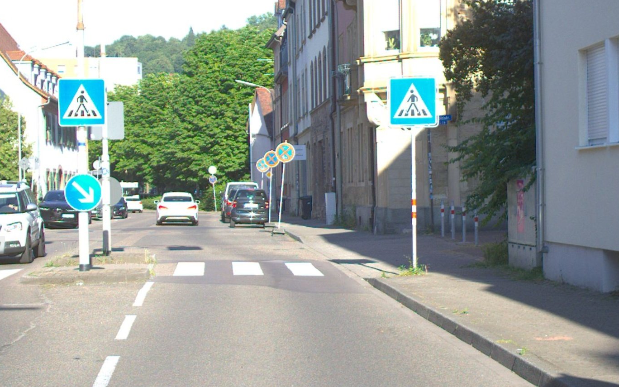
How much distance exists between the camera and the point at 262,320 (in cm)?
1763

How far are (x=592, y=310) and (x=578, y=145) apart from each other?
406 centimetres

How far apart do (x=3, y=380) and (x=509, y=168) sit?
14.2 m

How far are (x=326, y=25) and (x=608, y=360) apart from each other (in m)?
57.9

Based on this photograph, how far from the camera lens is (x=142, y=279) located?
79.5 ft

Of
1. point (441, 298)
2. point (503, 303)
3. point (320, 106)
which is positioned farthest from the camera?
point (320, 106)

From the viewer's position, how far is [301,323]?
1728cm

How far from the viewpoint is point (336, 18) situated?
2424 inches

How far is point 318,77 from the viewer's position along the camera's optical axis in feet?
240

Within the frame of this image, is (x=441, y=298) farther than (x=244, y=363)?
Yes

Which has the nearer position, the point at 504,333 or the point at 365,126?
the point at 504,333

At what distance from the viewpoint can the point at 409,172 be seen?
4321 cm

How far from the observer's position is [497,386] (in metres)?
11.9

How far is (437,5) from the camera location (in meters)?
42.3

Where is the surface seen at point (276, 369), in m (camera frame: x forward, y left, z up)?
(12.96, 0.28, -1.46)

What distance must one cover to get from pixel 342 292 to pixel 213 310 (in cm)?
354

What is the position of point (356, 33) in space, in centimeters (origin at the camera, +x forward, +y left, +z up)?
(5534, -167, 567)

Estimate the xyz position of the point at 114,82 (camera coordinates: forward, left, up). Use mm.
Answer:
(24787, 3112, 1758)

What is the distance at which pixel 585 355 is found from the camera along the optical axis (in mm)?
12889

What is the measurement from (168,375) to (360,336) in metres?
3.50

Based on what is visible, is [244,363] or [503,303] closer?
[244,363]

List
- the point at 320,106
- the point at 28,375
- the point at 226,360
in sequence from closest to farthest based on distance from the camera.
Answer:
the point at 28,375 < the point at 226,360 < the point at 320,106

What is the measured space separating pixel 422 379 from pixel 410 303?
7.99m
